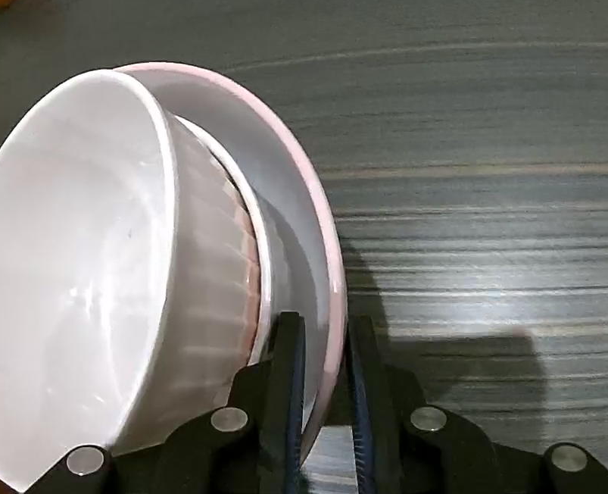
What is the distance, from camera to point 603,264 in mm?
167

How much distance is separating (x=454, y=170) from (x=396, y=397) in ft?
0.455

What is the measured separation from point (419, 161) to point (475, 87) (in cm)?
4.7

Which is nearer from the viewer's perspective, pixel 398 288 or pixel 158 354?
pixel 158 354

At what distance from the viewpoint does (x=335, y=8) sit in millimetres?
241

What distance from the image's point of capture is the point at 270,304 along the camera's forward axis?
4.12 inches

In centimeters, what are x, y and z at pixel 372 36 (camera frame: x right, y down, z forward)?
(3.6, -11.0, 22.8)

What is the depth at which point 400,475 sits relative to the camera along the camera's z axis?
0.223 feet

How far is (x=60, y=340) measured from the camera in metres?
0.141

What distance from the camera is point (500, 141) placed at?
0.194 meters

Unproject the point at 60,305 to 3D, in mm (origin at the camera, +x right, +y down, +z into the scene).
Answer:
(-83, 22, 144)

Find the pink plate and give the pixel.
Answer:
[319,239]

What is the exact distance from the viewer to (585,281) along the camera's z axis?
0.168 metres

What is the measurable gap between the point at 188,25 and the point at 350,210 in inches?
6.87

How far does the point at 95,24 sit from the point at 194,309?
1.095 ft

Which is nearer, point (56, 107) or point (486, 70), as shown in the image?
point (56, 107)

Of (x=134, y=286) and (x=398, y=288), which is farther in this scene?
(x=398, y=288)

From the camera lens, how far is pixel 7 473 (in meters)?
0.093
